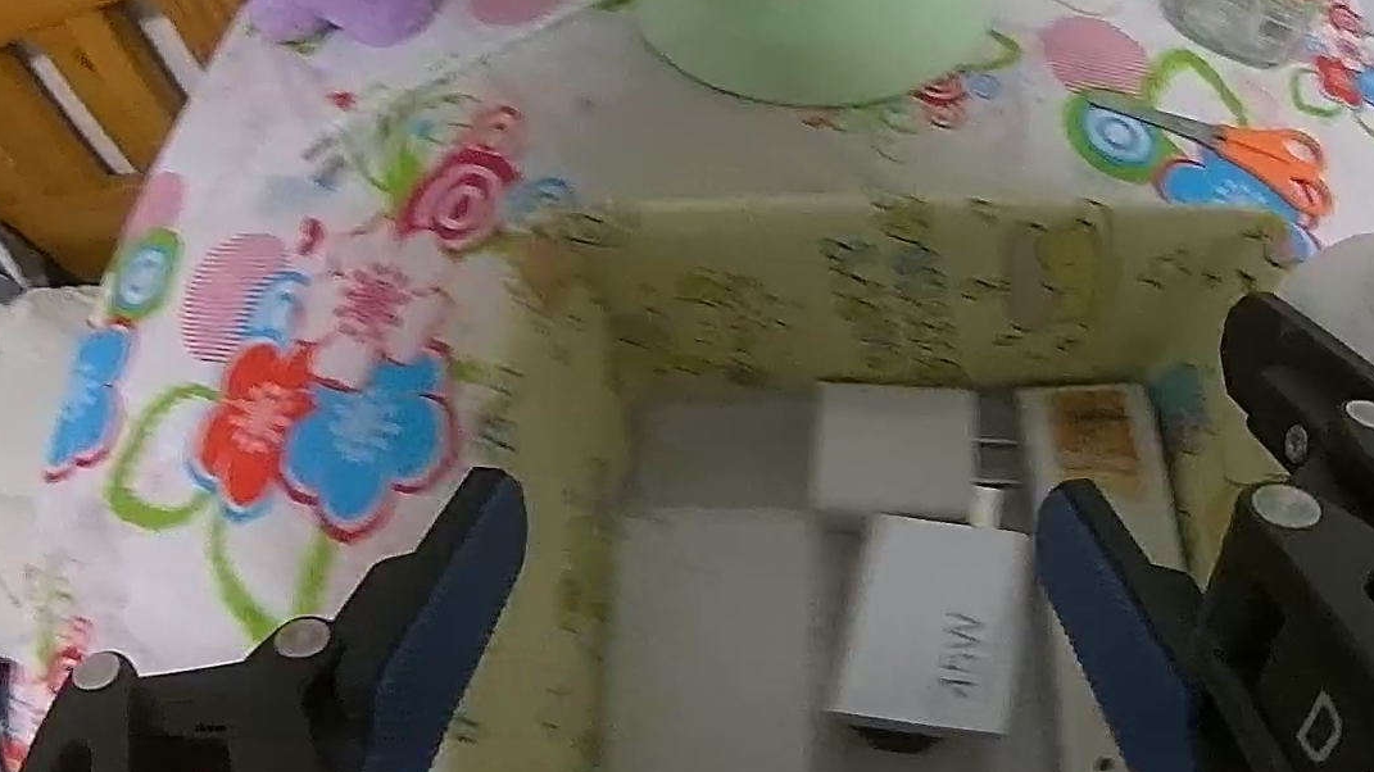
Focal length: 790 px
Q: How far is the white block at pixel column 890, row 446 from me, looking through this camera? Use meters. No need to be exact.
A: 0.21 m
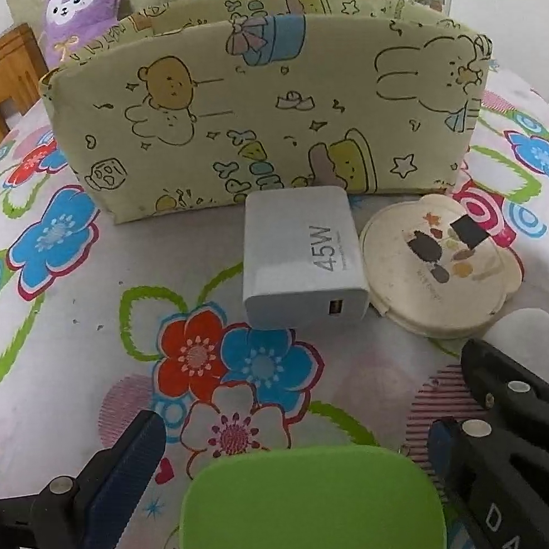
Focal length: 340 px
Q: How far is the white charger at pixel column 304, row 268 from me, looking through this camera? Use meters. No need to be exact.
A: 0.12 m
